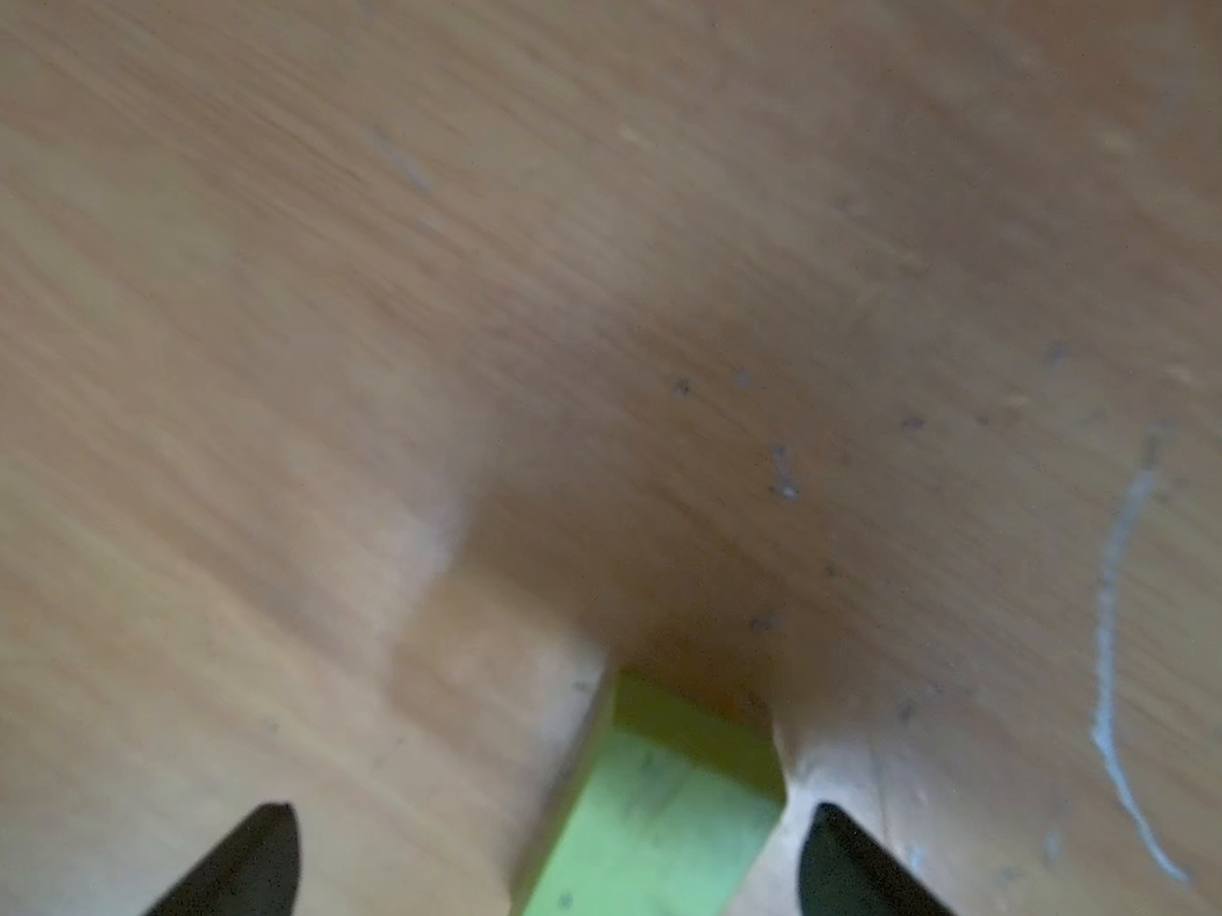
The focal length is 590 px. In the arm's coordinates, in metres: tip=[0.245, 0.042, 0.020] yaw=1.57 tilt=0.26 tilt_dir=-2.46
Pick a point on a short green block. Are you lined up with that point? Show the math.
Short green block: at (648, 861)
Where the gripper would land: (550, 756)
Offset right in the picture: about 0.019 m
Offset up in the picture: about -0.006 m
Picture right, in the arm's axes = (cos(yaw), sin(yaw)) = (cos(1.57), sin(1.57)) = (0.001, 1.000)
Picture up, in the arm's axes = (-sin(yaw), cos(yaw)) = (-1.000, 0.001)
Move = offset right * picture right + offset up * picture up = 0.019 * (0.001, 1.000) + (-0.006) * (-1.000, 0.001) = (0.006, 0.019) m
Target = tip + move = (0.245, 0.042) + (0.006, 0.019) = (0.251, 0.061) m
Distance to move = sqrt(0.006^2 + 0.019^2) = 0.01992 m
Lined up (within 0.02 m)? 0.01992 < 0.02, so yes
